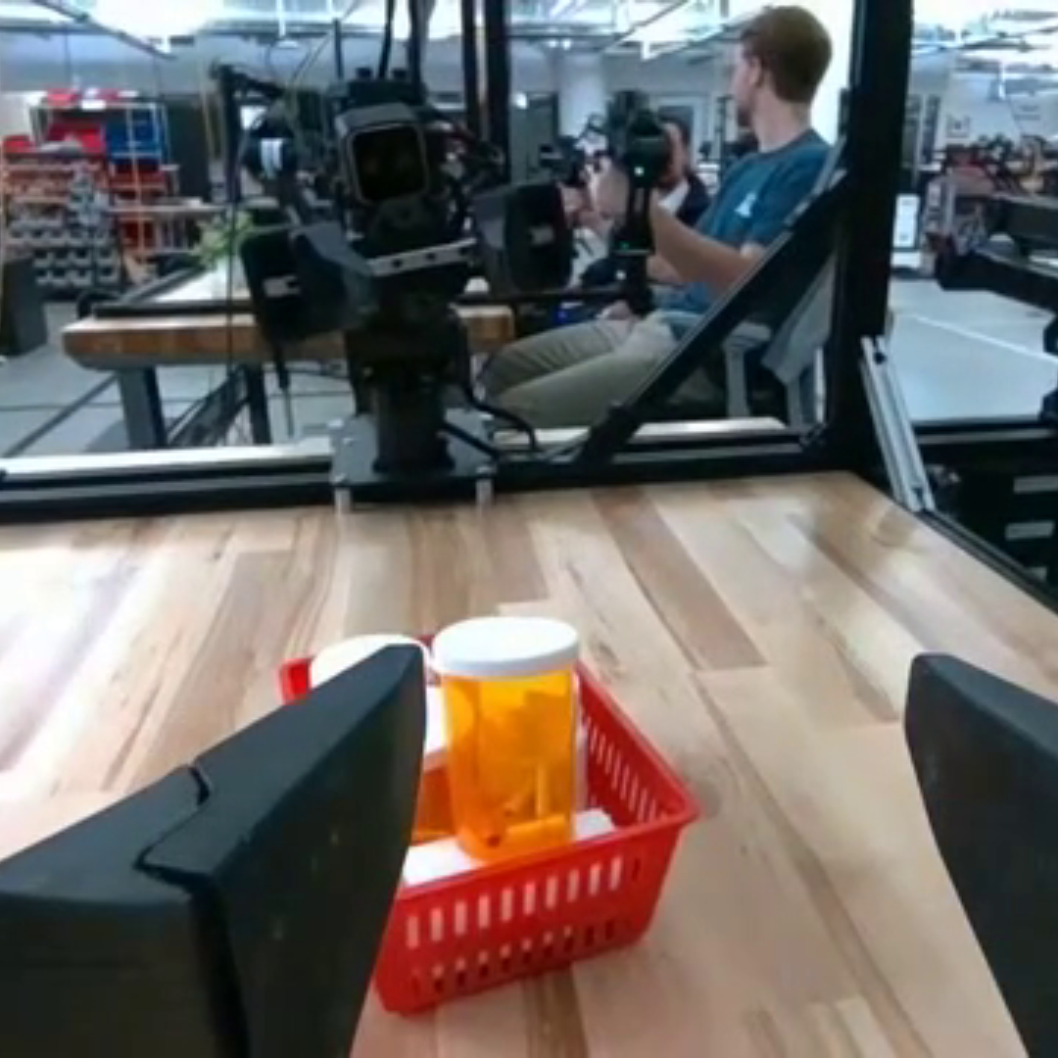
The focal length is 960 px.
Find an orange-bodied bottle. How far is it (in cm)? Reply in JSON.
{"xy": [501, 656], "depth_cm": 27.8}
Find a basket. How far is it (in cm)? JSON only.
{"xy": [486, 927], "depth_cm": 28.6}
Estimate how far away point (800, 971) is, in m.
0.306
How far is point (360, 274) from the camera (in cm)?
50.2
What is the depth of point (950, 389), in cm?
407.6
